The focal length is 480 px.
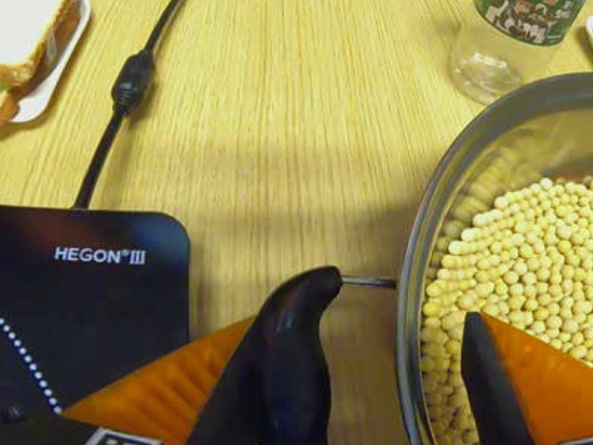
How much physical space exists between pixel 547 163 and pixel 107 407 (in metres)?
0.214

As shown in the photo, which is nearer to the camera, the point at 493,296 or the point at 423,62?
the point at 493,296

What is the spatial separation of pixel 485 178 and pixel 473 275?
1.87 inches

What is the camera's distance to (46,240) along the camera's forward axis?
15.3 centimetres

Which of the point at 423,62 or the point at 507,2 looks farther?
the point at 423,62

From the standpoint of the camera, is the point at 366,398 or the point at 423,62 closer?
the point at 366,398

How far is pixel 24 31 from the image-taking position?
0.217 metres

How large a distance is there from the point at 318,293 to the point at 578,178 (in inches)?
6.39

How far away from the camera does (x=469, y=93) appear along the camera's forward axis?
275 mm

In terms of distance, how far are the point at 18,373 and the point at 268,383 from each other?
8.3 cm

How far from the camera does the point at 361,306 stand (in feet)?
0.677

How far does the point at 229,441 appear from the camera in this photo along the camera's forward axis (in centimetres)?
9.9

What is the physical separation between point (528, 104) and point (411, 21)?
18.9cm

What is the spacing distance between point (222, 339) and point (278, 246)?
85mm

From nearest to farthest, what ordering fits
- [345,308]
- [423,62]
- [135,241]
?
[135,241]
[345,308]
[423,62]

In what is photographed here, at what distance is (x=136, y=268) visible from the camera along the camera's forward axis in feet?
0.498

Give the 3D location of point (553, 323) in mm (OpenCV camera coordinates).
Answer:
(107, 55, 180)

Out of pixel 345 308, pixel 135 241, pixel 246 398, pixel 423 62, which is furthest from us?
pixel 423 62

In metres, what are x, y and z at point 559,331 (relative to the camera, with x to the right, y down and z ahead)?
(0.109, 0.059, 0.178)

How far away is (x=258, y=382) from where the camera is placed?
4.85 inches

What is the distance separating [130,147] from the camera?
237 mm

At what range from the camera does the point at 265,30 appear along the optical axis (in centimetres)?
29.7

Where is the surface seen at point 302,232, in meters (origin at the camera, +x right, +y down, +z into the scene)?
(0.003, 0.006, 0.220)
